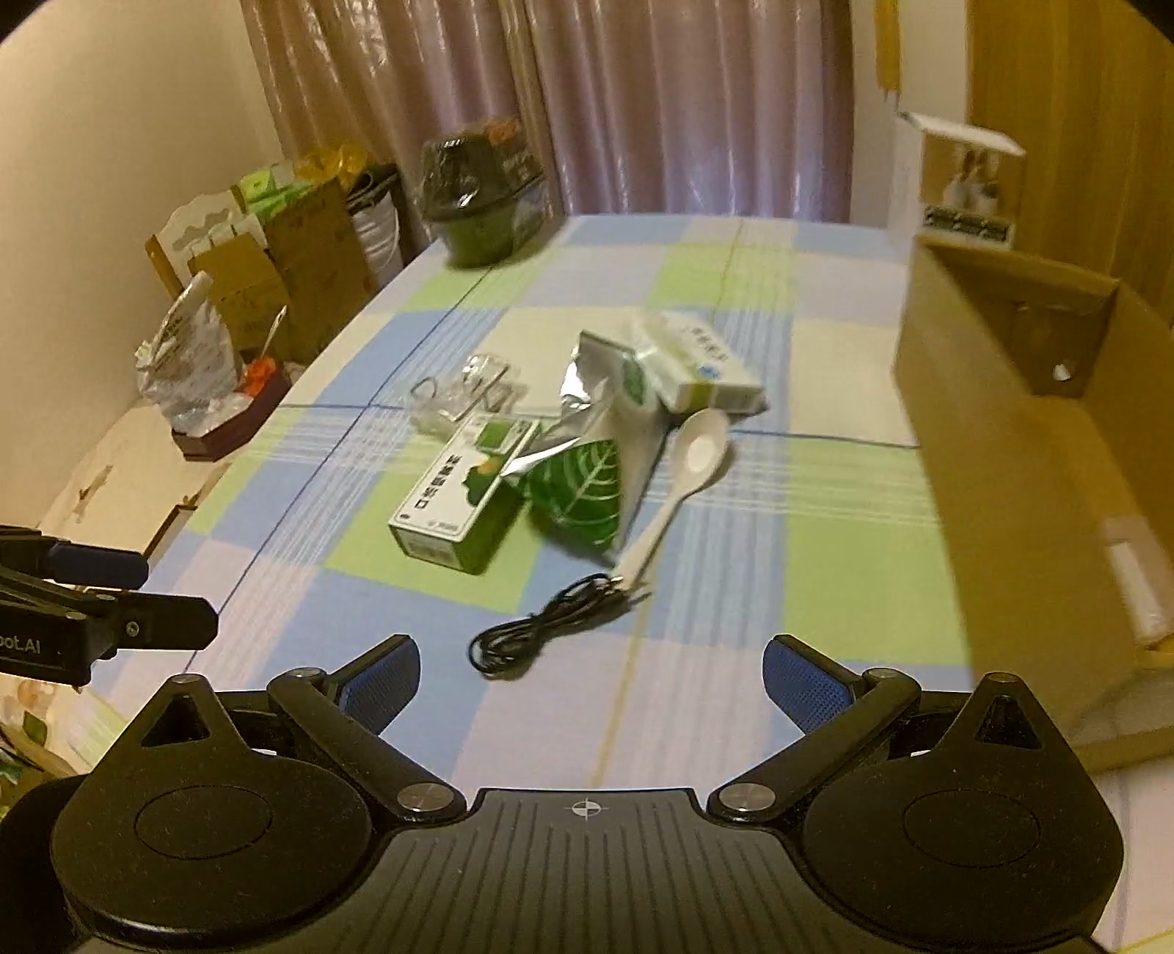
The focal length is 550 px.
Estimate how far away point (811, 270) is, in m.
0.531
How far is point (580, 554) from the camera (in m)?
0.324
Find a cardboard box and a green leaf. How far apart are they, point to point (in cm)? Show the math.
Cardboard box: pixel (1033, 369), depth ~ 33.8 cm
Green leaf: pixel (572, 485), depth ~ 31.5 cm
Difference in the image plane ~ 39.8 cm
Depth difference = 33.8 - 31.5 = 2.3 cm
Total distance = sqrt(difference in the image plane**2 + depth difference**2) = sqrt(39.8**2 + 2.3**2) = 39.9 cm
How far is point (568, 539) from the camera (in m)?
0.332
